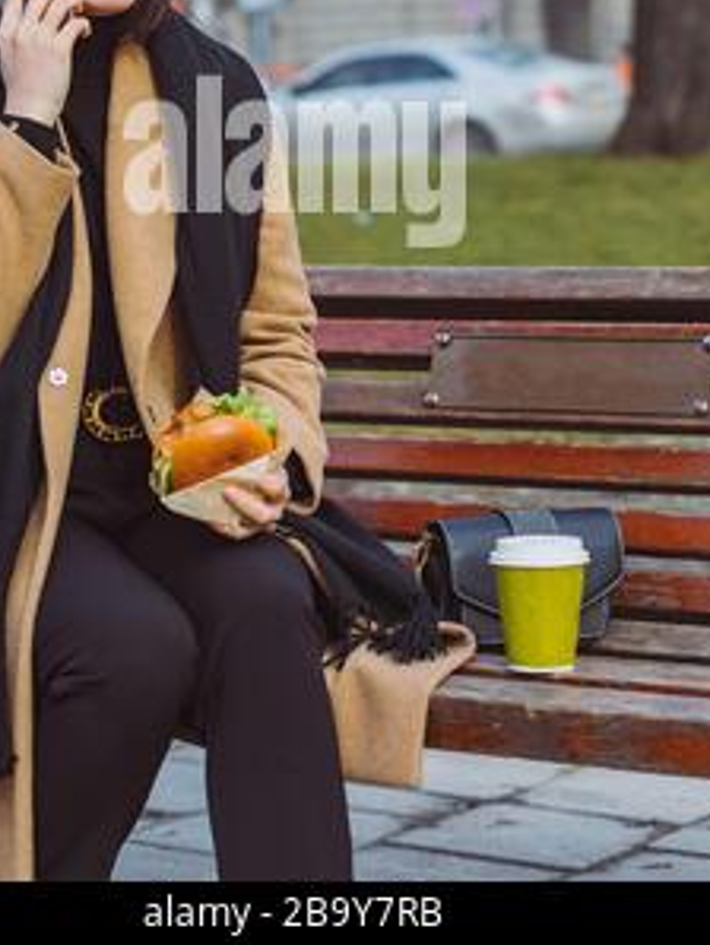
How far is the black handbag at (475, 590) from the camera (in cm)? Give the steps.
Opposite edges: (419, 571), (624, 571)
Real span ≈ 28.4 cm
Span in pixels = 624 − 419 = 205 px
Focal length ≈ 3110 px
Distance = focal length × real span ÷ span in pixels = 3110 × 28.4 ÷ 205 = 430.8 cm
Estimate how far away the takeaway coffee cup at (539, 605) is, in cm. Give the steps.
Opposite edges: (538, 534), (538, 674)
Real span ≈ 18.5 cm
Span in pixels = 674 − 534 = 140 px
Distance = focal length × real span ÷ span in pixels = 3110 × 18.5 ÷ 140 = 411.0 cm
